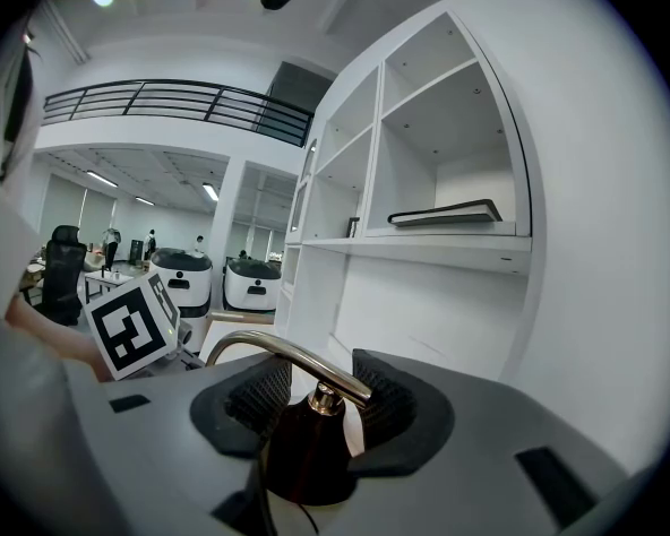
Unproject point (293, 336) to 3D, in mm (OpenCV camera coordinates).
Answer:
(-186, 314, 735)

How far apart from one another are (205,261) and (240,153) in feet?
5.10

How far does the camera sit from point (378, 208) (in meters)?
0.35

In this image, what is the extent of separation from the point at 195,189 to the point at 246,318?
408.0 cm

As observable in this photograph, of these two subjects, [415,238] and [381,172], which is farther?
[381,172]

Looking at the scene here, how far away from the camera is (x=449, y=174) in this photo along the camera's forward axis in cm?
41.0

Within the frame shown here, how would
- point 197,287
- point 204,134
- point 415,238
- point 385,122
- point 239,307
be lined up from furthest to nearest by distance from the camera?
point 204,134
point 239,307
point 197,287
point 385,122
point 415,238

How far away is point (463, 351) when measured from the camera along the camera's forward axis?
0.34 m

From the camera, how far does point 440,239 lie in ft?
0.67

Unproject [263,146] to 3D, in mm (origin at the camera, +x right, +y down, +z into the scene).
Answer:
(-946, -1635, 1884)

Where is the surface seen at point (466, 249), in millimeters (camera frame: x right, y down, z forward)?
(163, -23, 183)

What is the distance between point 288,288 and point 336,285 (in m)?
0.25

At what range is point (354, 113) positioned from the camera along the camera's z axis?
23.84 inches

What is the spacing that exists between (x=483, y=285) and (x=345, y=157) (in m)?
0.56

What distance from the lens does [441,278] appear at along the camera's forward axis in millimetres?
424

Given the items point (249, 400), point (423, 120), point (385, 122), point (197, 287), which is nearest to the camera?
point (249, 400)

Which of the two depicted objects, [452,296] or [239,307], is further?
[239,307]

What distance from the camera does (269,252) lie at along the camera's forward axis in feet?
15.36

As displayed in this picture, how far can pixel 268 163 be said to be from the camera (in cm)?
195.4

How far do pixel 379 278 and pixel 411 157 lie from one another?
41.3 cm

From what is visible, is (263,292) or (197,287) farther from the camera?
(263,292)

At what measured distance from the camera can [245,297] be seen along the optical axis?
1333 millimetres

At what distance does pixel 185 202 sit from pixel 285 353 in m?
6.21
